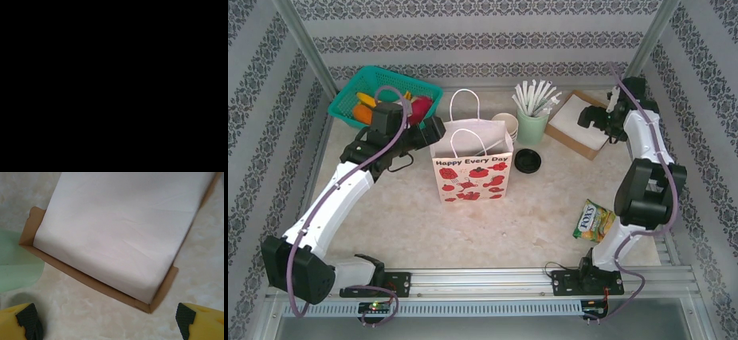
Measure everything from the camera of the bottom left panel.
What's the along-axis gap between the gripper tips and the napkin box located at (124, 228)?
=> 5 inches.
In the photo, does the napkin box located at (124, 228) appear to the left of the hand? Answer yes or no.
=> No.
